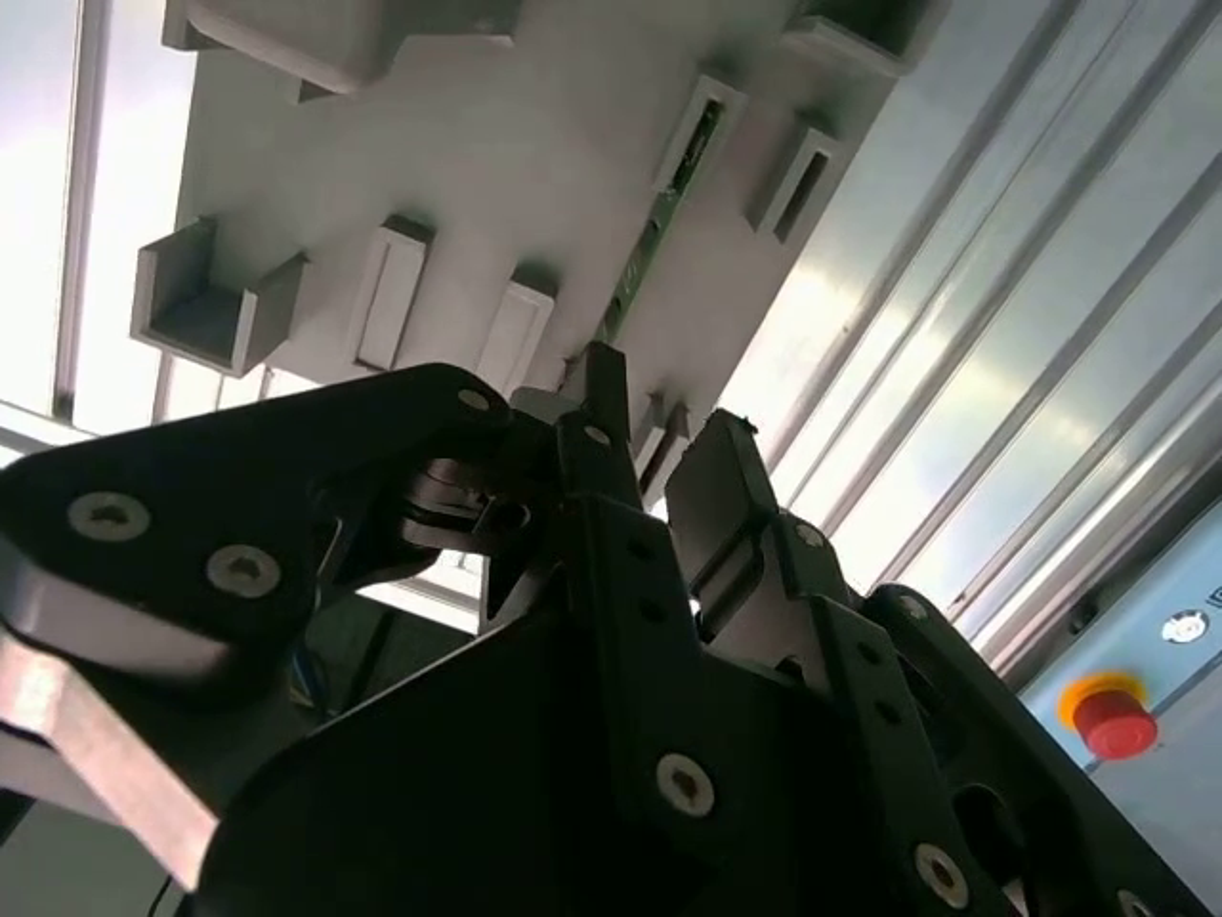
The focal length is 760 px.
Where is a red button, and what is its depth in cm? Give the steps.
Position in the image: (1117, 730)
Edge pixels: (1088, 747), (1138, 703)
Span in pixels = √((1138 - 1088)² + (747 - 703)²) = 67 px
Actual span ≈ 2.7 cm
Distance from the camera = focal length × actual span / span in pixels = 760 × 2.7 / 67 = 30.6 cm
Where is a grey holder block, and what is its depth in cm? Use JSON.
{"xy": [222, 329], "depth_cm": 26.2}
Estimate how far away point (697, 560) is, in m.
0.133
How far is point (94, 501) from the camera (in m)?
0.069
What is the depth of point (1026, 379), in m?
0.292
